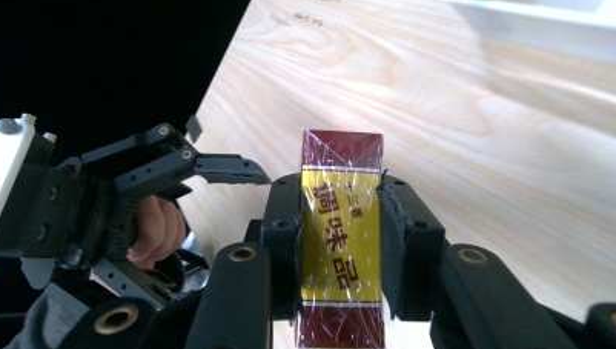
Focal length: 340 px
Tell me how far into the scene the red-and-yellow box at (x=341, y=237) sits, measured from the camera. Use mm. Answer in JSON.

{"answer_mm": 94}

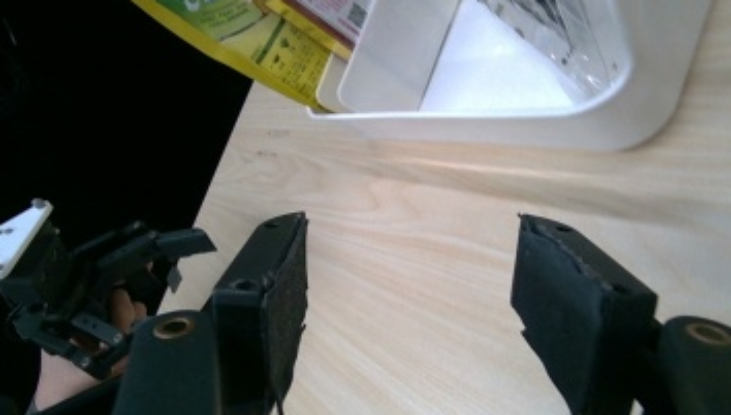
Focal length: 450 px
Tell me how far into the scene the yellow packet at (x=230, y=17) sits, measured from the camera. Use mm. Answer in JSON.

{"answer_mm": 253}

